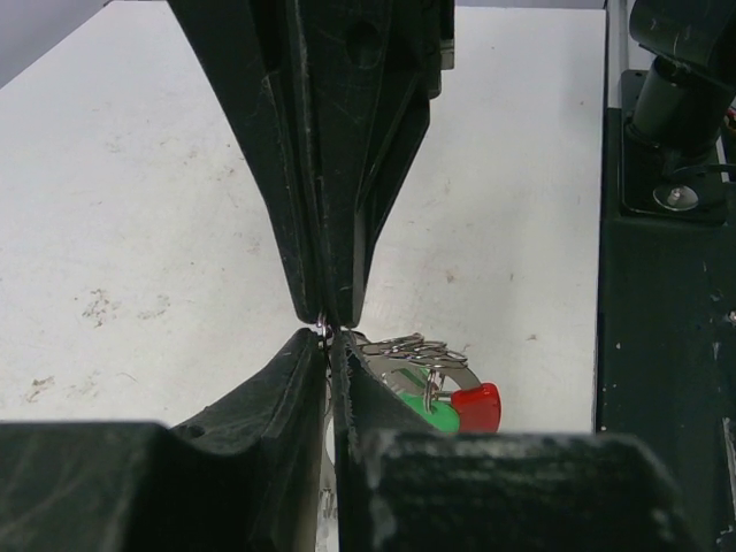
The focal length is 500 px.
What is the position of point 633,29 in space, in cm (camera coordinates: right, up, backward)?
(18.8, 17.6, -36.3)

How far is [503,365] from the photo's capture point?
12.42 inches

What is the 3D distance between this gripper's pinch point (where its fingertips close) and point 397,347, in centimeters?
4.1

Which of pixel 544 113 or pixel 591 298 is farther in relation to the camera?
pixel 544 113

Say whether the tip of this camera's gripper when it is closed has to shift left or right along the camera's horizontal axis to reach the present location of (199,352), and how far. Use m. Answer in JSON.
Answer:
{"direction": "left", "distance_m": 0.104}

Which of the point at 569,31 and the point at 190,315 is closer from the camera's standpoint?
the point at 190,315

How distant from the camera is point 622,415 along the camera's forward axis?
0.289m

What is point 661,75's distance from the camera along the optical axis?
381mm

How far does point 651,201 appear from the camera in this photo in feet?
1.253

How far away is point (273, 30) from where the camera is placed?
0.113 metres

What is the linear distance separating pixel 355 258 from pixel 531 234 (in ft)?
0.907

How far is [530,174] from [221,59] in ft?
1.166

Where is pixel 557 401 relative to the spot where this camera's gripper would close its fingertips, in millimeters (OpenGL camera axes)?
(124, -56, -149)

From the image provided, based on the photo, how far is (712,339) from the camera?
0.315 metres

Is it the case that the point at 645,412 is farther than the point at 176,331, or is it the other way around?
the point at 176,331

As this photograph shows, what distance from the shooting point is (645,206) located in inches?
14.98

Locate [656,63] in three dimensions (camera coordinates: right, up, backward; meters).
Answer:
(0.217, 0.160, -0.386)

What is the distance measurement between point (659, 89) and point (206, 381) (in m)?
0.394

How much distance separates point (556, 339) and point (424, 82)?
22.3cm

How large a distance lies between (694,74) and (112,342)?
0.452m

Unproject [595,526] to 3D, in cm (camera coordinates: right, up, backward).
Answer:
(1.4, -1.5, -3.0)

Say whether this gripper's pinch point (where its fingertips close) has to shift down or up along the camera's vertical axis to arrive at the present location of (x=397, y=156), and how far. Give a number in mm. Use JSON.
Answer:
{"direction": "up", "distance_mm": 57}

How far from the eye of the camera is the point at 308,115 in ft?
0.389

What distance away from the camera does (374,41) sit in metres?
0.110

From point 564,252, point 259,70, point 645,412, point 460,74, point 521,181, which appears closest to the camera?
point 259,70

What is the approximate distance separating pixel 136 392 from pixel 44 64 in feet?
1.823

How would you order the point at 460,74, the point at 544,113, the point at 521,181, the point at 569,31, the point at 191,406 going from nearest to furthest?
the point at 191,406 < the point at 521,181 < the point at 544,113 < the point at 460,74 < the point at 569,31
